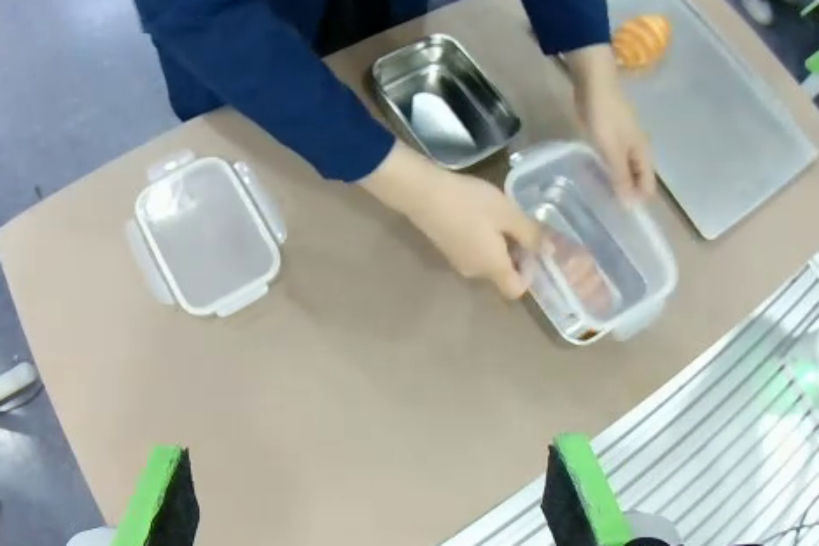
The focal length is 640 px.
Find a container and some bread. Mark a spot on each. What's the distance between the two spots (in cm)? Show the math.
Container: pixel (434, 95), depth ≈ 81.6 cm
Bread: pixel (641, 39), depth ≈ 81.7 cm
Offset across the image ≈ 32.3 cm
Depth offset = 81.7 − 81.6 = 0.1 cm
Distance = √(offset across the image² + depth offset²) = √(32.3² + 0.1²) = 32.3 cm
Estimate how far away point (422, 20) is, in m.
0.859
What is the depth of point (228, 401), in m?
0.678
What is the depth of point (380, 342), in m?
0.706
